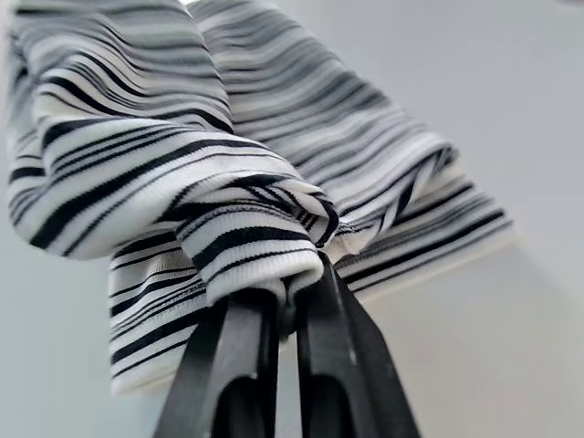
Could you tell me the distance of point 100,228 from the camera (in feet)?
0.21

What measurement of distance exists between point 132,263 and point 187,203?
0.06m

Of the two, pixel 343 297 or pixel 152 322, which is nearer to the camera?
pixel 343 297

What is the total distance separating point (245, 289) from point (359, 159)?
9.0 cm

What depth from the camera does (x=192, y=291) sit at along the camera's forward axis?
98mm

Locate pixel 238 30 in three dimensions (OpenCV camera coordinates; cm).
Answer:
(-3.6, -14.3, 19.4)

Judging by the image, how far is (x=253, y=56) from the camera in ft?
0.60

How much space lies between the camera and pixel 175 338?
9.1 centimetres

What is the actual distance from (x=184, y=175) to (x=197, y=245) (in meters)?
0.02

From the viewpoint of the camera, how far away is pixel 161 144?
0.07 m

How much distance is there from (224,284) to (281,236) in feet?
0.06

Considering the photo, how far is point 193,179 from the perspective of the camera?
66 millimetres

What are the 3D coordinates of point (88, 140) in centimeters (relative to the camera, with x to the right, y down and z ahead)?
(-5.0, -2.4, 6.8)

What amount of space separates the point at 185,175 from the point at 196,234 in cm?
1.4

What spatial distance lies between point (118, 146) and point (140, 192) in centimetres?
1.5

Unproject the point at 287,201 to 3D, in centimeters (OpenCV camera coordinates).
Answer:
(-0.1, -1.0, 7.6)

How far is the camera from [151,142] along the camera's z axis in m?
0.07

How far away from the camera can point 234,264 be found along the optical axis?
6.2 cm

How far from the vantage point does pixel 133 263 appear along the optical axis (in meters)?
0.11

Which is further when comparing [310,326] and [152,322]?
[152,322]
